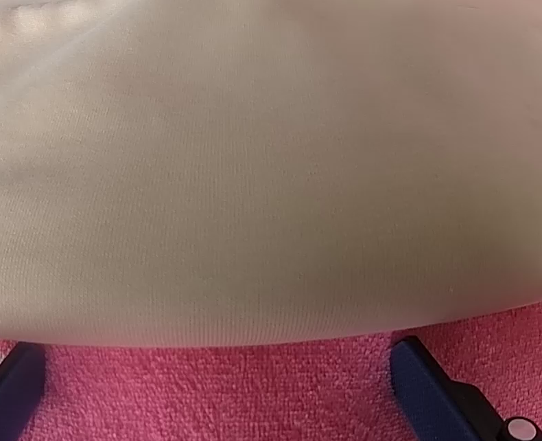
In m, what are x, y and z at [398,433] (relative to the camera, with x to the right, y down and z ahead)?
(0.037, 0.058, 0.103)

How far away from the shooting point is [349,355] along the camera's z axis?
0.383 feet

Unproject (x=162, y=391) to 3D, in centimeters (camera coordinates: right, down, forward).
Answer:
(-2.9, 4.6, 10.6)

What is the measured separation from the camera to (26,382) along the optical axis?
90 millimetres

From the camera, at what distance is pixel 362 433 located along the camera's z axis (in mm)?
104

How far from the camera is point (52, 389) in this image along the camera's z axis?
0.101 meters

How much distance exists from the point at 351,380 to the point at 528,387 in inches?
2.53

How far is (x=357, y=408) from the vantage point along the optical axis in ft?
0.356

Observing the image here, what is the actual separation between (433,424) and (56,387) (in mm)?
102

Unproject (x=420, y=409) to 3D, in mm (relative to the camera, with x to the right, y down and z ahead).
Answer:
(40, 48, 97)

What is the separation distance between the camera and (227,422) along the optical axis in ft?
0.338

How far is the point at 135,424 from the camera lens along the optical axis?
0.328ft

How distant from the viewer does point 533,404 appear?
0.359 feet

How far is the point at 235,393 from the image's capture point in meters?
0.108
